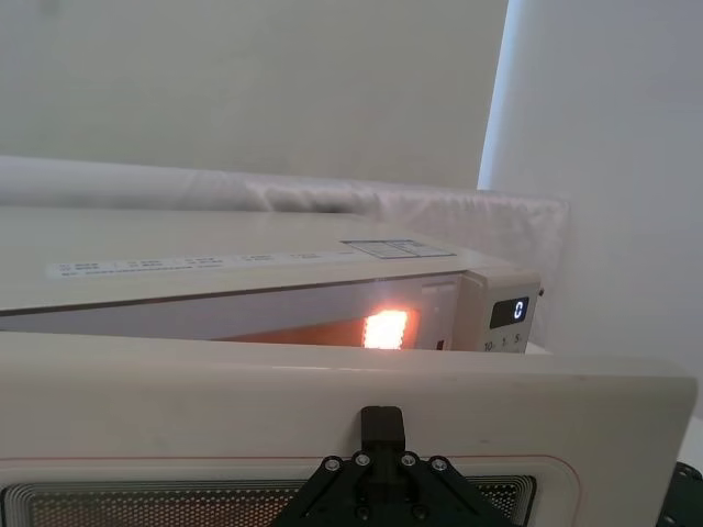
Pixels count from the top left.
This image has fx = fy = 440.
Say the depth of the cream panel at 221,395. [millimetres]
Approximately 159 mm.
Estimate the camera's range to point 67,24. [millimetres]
Point 67,24 sits about 468 mm away.
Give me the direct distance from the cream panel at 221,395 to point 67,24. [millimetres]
approx 510 mm
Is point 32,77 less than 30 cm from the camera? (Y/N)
N
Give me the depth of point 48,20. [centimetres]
Around 45.9 cm.
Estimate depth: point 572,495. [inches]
It's about 7.2 in away.
